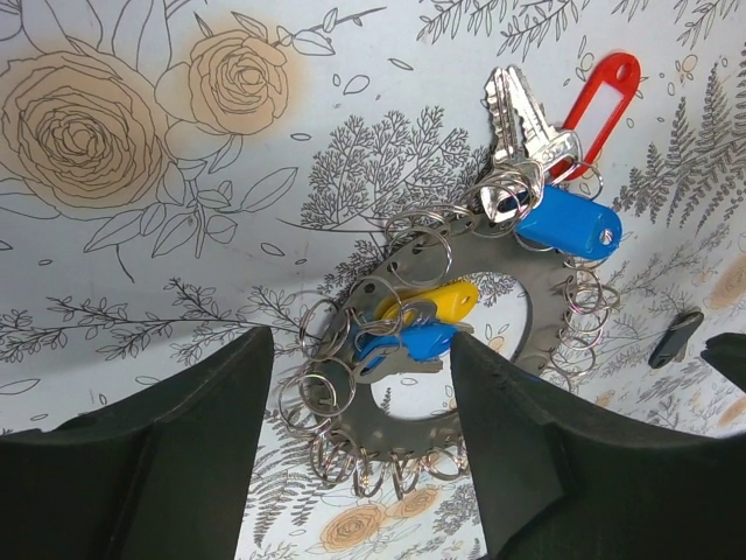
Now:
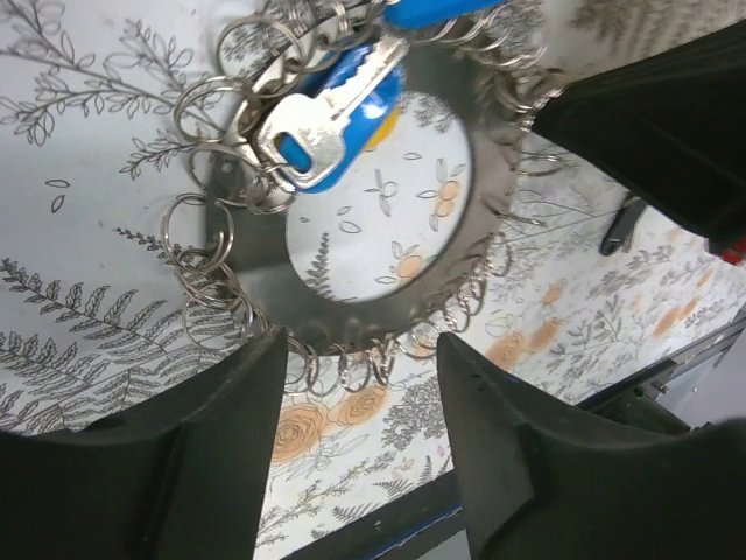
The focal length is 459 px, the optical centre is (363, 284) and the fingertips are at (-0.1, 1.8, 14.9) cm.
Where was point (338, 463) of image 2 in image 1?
[393, 547]
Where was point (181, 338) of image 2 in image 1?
[275, 468]
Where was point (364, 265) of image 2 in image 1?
[419, 402]
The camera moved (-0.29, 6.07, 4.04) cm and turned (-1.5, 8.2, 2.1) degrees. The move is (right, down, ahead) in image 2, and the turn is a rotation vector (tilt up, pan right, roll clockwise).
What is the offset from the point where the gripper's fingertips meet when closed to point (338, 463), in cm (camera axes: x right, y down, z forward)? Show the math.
In image 1: (393, 547)
Lens distortion: small
Without the rotation = (393, 547) rotated by (1.5, -8.2, -2.1) degrees = (337, 531)
Disparity in y = 531 - 463 = 68 px
Pixels from centre = 531 - 284 = 247 px
Depth = (focal length * move down - pixels from centre * move ahead) / disparity = (459 * 6.07 - 247 * 4.04) / 68 = (2786.13 - 997.88) / 68 = 1788.25 / 68 = 26.3 cm
Right of the camera = (x - centre x) * depth / focal length = (338 - 363) * 26.3 / 459 = -1.4 cm
Down from the camera = (y - centre y) * depth / focal length = (463 - 284) * 26.3 / 459 = 10.3 cm
From the fingertips = (right, down, depth) - fingertips = (-1.4, 10.3, 26.3) - (-0.1, 1.8, 14.9) = (-1.3, 8.5, 11.4) cm
Between the fingers? no
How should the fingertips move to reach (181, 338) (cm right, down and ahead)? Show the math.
In image 1: (275, 468)
Lens distortion: small
Without the rotation = (275, 468) rotated by (1.5, -8.2, -2.1) degrees = (213, 465)
Disparity in y = 465 - 338 = 127 px
Pixels from centre = 465 - 284 = 181 px
Depth = (focal length * move down - pixels from centre * move ahead) / disparity = (459 * 6.07 - 181 * 4.04) / 127 = (2786.13 - 731.24) / 127 = 2054.89 / 127 = 16.2 cm
Right of the camera = (x - centre x) * depth / focal length = (181 - 363) * 16.2 / 459 = -6.4 cm
Down from the camera = (y - centre y) * depth / focal length = (338 - 284) * 16.2 / 459 = 1.9 cm
From the fingertips = (right, down, depth) - fingertips = (-6.4, 1.9, 16.2) - (-0.1, 1.8, 14.9) = (-6.3, 0.1, 1.3) cm
Between the fingers? no
